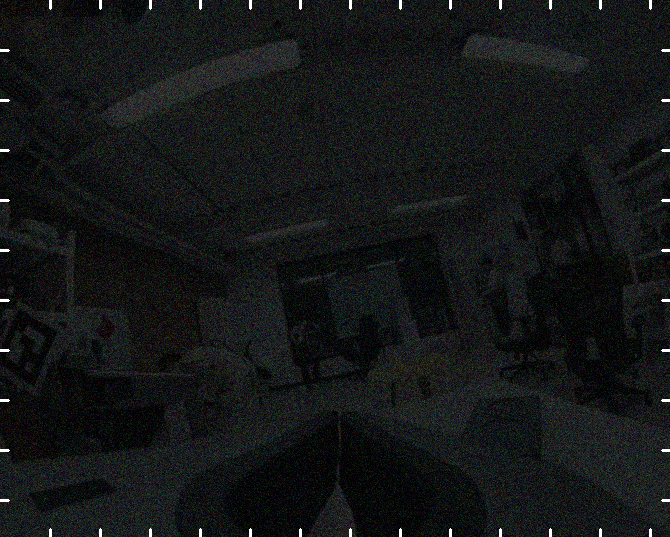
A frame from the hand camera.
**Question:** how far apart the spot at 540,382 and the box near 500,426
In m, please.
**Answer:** about 2.63 m

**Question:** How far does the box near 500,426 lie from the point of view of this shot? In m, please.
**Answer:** about 0.38 m

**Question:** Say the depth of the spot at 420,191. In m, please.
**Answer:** about 4.04 m

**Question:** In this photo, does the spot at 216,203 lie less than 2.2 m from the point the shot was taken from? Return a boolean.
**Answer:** false

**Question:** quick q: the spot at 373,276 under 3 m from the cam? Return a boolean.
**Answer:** false

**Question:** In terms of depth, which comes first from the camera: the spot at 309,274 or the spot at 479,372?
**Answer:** the spot at 479,372

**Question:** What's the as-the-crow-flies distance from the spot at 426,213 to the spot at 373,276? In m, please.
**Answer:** about 1.71 m

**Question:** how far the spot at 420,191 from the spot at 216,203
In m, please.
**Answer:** about 3.13 m

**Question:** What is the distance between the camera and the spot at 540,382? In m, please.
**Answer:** about 2.05 m

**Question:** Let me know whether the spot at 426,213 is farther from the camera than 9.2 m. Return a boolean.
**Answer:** false

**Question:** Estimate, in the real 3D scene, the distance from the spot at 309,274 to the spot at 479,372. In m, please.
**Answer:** about 3.52 m

